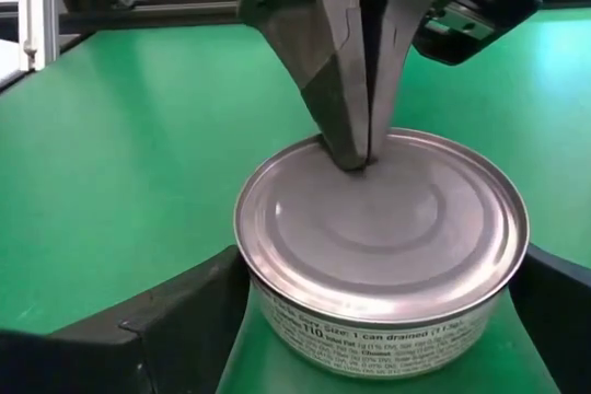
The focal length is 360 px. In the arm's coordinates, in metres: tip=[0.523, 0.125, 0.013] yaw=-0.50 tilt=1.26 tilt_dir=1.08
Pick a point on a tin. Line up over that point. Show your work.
Tin: at (386, 229)
Spot straight below the gripper: (380, 259)
Offset right in the picture ≈ 0.001 m
Offset up in the picture ≈ -0.002 m
Picture right, in the arm's axes = (cos(yaw), sin(yaw)) = (cos(-0.50), sin(-0.50)) = (0.878, -0.479)
Picture up, in the arm's axes = (-sin(yaw), cos(yaw)) = (0.479, 0.878)
Move = offset right × picture right + offset up × picture up = 0.001 × (0.878, -0.479) + (-0.002) × (0.479, 0.878) = (0.000, -0.002) m
Target = tip + move = (0.523, 0.125) + (0.000, -0.002) = (0.523, 0.123) m
Length of the move = √(0.000² + (-0.002)²) = 0.002 m
Lined up before the move (within 0.02 m)? 0.002 < 0.02, so yes
